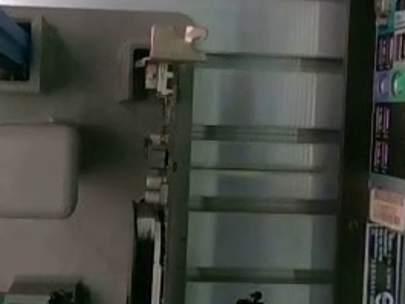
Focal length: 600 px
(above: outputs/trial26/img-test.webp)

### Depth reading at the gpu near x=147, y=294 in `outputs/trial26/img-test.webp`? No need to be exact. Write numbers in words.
Twenty-six centimetres.

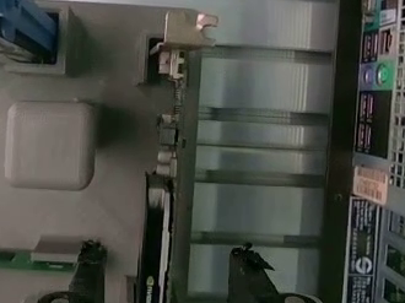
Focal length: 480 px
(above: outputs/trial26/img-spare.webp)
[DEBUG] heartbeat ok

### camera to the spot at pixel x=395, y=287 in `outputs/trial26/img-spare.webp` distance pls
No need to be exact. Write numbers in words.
Thirty centimetres.

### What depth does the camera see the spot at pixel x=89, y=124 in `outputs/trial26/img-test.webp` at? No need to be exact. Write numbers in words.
Thirty-two centimetres.

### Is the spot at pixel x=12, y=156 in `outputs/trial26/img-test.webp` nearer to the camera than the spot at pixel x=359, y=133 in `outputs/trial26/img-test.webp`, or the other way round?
The spot at pixel x=12, y=156 in `outputs/trial26/img-test.webp`.

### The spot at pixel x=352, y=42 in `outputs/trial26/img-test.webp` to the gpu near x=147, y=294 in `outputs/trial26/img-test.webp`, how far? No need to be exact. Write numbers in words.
Seventeen centimetres.

